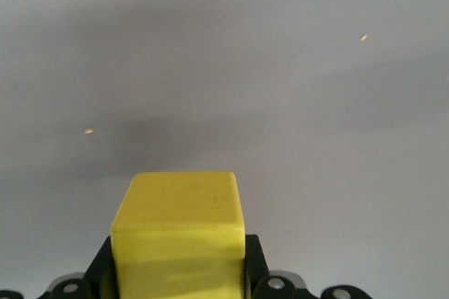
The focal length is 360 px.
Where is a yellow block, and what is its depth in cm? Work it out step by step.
Location: (178, 228)
Endpoints: (112, 252), (244, 252)
Size in pixels = 244 - 112 = 132 px
Actual size ~ 5.1 cm
Distance from the camera = focal length * actual size / size in pixels = 360 * 5.1 / 132 = 13.9 cm
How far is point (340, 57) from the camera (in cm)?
28.9
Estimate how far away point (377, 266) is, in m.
0.381
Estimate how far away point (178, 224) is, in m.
0.136
